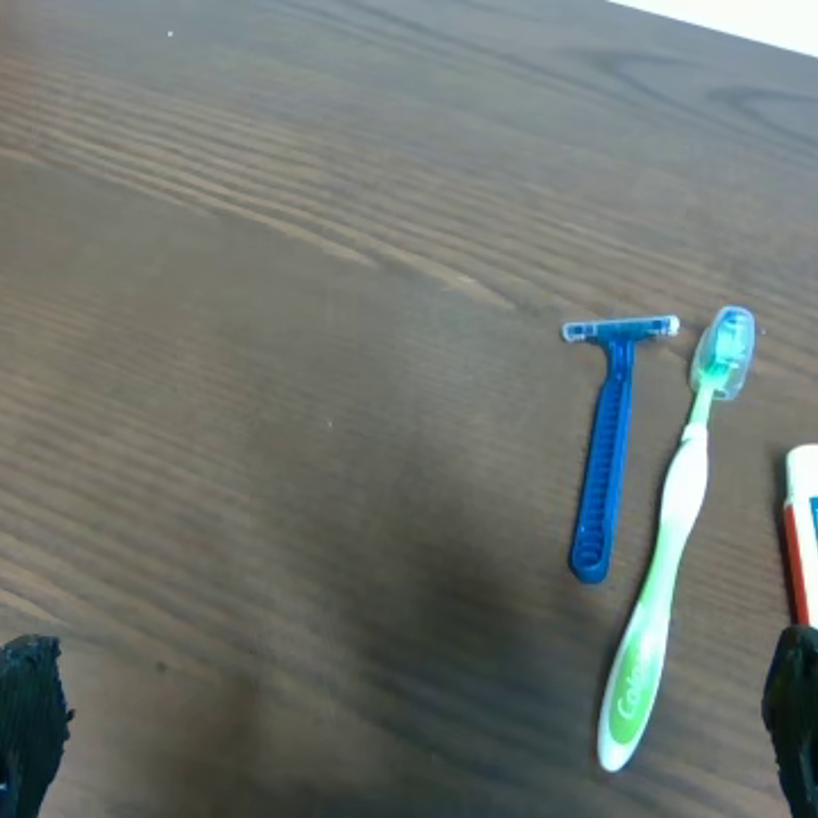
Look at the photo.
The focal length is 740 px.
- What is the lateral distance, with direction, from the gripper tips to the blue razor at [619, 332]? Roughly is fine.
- 9 centimetres to the right
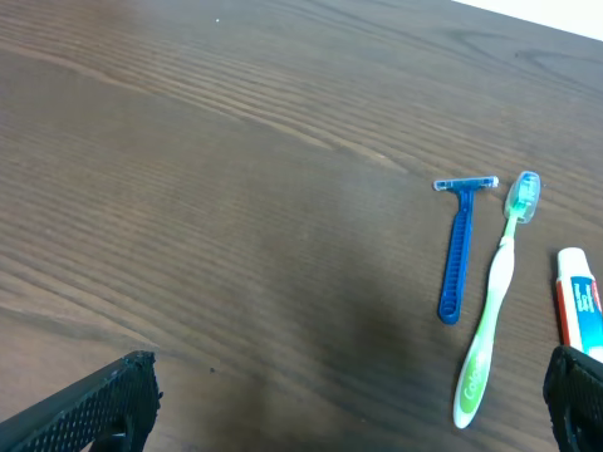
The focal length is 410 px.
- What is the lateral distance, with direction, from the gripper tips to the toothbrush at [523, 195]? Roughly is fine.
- 13 centimetres to the right
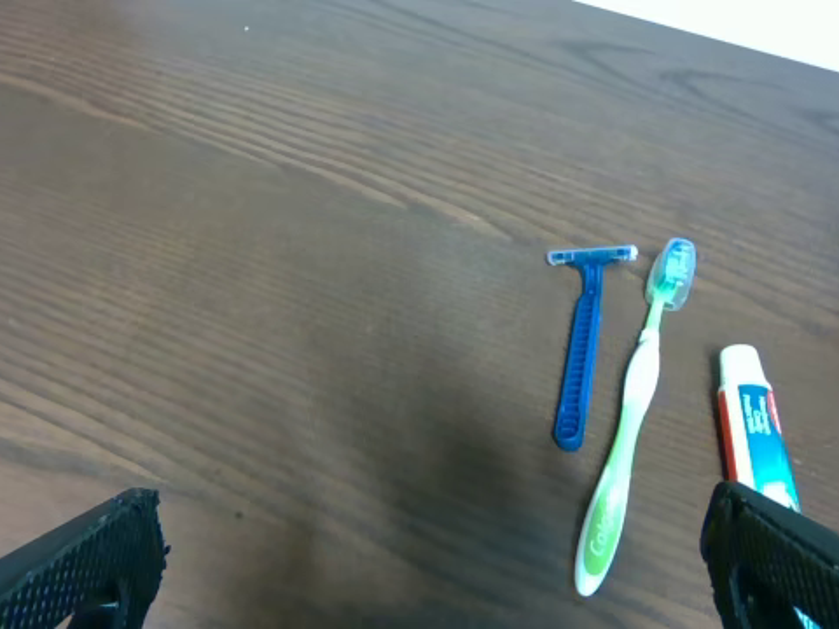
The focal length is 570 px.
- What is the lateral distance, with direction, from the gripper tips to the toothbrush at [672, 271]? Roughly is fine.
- 13 centimetres to the right
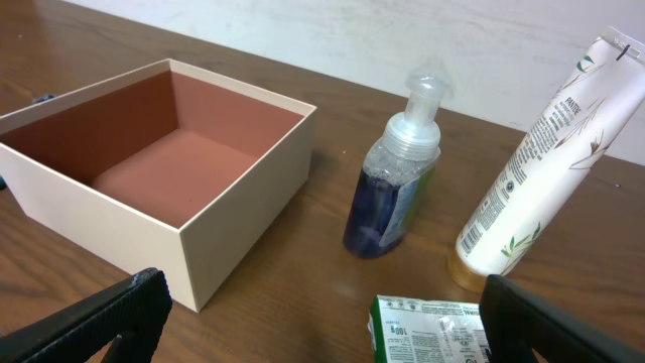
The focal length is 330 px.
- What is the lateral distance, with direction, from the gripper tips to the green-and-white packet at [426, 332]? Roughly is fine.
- 7 centimetres to the right
